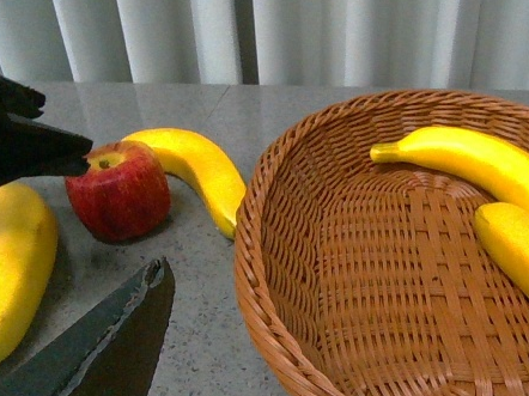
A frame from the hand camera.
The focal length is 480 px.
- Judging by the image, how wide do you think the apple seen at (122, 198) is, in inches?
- 2.6 inches
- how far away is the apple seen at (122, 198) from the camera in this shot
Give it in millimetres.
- 324 millimetres
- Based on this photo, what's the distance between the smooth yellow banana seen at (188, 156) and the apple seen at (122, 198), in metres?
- 0.076 metres
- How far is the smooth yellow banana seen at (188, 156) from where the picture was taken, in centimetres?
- 38.7 centimetres
